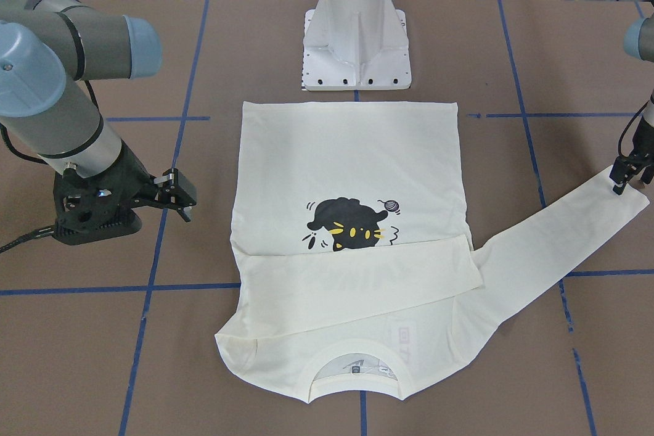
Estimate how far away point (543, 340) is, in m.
0.806
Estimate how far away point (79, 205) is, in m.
0.550
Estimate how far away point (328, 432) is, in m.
0.723
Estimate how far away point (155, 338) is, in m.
0.774
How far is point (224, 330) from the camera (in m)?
0.764
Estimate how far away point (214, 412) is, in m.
0.728
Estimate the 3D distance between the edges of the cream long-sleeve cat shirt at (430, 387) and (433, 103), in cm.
63.3
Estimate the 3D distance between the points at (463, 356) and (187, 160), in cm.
70.6
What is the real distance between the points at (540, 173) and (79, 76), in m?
0.845
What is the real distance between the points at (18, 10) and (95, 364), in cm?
57.7
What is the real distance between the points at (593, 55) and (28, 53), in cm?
118.1
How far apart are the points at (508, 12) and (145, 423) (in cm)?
127.8
